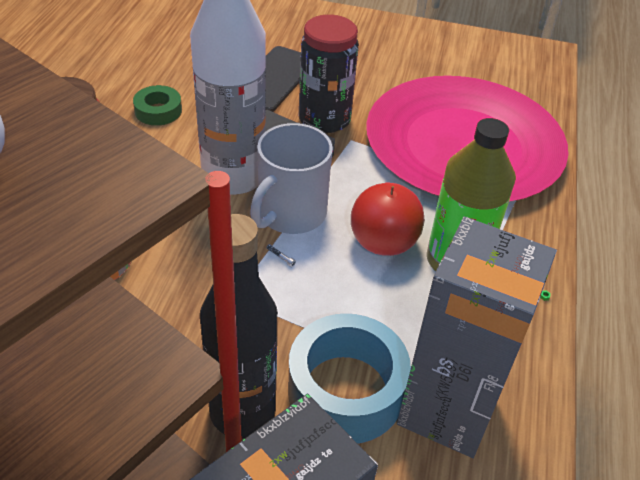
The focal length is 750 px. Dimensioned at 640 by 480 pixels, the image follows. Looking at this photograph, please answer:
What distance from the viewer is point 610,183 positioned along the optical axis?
6.766 feet

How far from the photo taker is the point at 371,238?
0.776m

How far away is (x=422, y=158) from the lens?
92.7 centimetres

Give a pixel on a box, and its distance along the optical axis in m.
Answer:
[472,333], 0.548 m

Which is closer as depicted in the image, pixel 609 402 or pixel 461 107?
pixel 461 107

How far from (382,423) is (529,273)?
20.2 cm

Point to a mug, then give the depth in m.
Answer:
(292, 189), 0.784 m

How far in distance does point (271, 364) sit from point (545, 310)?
324 millimetres

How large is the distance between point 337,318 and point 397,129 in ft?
1.143

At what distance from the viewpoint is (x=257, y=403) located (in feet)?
2.049

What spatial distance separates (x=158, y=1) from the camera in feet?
3.810

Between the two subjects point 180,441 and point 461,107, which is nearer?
point 180,441

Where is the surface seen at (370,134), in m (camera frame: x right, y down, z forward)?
(0.062, -0.130, 0.931)

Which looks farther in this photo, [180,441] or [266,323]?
[180,441]

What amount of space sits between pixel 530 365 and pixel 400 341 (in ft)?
0.469

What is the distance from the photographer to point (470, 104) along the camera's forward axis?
1.005 meters

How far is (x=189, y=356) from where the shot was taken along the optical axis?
497 millimetres

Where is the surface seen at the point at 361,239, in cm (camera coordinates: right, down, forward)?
(4.3, -0.1, 78.7)

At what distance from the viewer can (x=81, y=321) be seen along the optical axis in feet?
1.681
